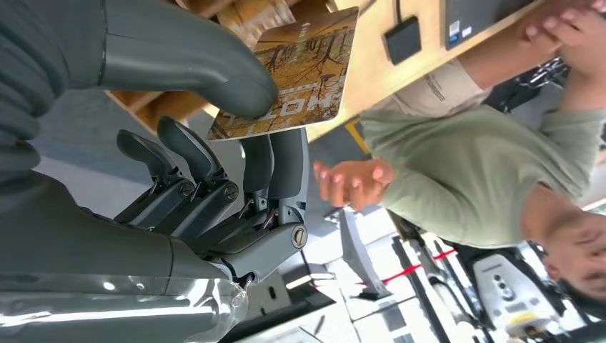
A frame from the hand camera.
From the lens, the point at [514, 224] is about 26.7 in away.
The vector from the point at [529, 149] to the point at [505, 211] has a length of 6.1 in.
In camera coordinates, the point at [565, 163] has a depth of 26.4 in.
distance from the point at [466, 202] to the point at [516, 174] is roughly 5.0 in
